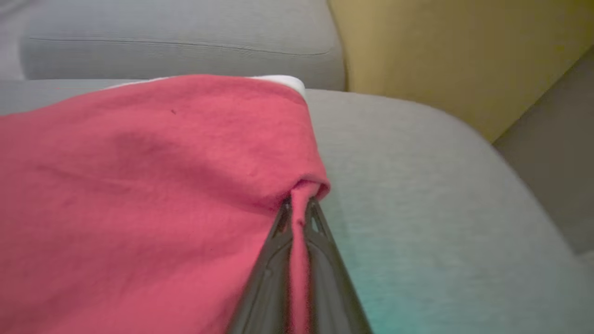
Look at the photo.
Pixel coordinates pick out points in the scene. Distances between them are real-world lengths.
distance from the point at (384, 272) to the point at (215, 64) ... 36 cm
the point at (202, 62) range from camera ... 34 cm
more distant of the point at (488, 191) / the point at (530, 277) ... the point at (488, 191)
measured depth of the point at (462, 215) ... 16 cm
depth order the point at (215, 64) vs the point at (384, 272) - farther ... the point at (215, 64)
